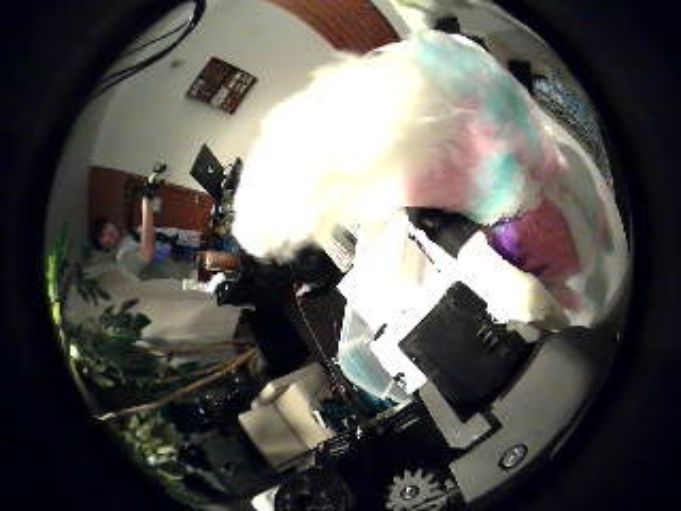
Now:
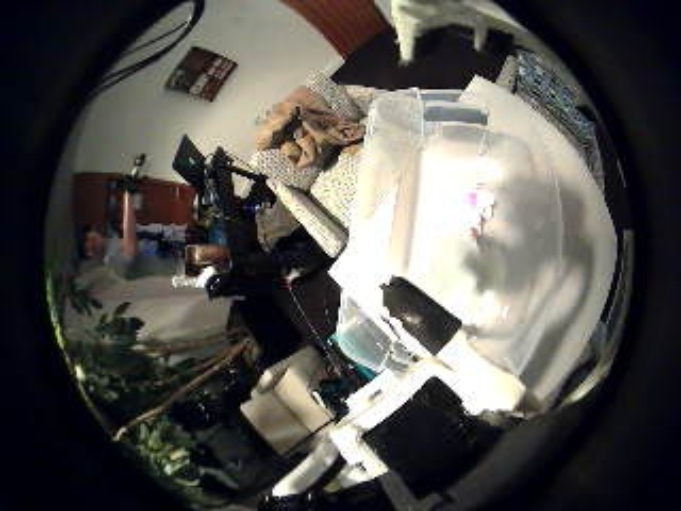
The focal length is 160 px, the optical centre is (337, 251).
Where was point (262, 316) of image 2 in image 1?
[270, 328]
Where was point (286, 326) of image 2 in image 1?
[293, 341]
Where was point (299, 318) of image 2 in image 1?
[306, 334]
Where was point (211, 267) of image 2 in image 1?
[221, 273]
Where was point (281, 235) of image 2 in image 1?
[295, 249]
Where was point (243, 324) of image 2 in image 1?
[251, 336]
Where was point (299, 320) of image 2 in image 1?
[306, 336]
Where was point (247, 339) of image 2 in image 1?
[253, 350]
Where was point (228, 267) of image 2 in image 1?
[238, 275]
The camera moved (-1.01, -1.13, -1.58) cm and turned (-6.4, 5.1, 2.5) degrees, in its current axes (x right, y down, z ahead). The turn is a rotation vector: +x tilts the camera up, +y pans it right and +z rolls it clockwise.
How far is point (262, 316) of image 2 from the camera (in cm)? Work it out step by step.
Same point in image 1: (270, 328)
Lens distortion: too large to triangulate
Estimated depth: about 140.6 cm
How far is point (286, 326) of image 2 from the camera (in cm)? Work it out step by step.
Same point in image 1: (293, 341)
Lens distortion: too large to triangulate
Estimated depth: about 148.2 cm
